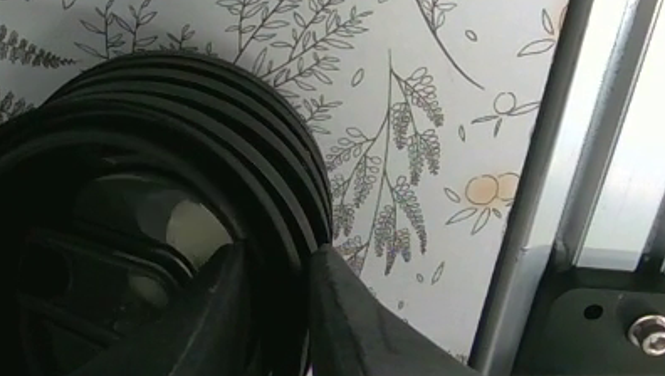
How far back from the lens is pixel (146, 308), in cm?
17.2 cm
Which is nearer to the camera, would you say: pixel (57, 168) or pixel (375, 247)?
pixel (57, 168)
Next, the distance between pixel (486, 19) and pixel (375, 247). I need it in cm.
8.1 cm
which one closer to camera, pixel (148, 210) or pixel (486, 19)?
pixel (148, 210)
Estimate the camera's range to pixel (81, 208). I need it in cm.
17.1 cm
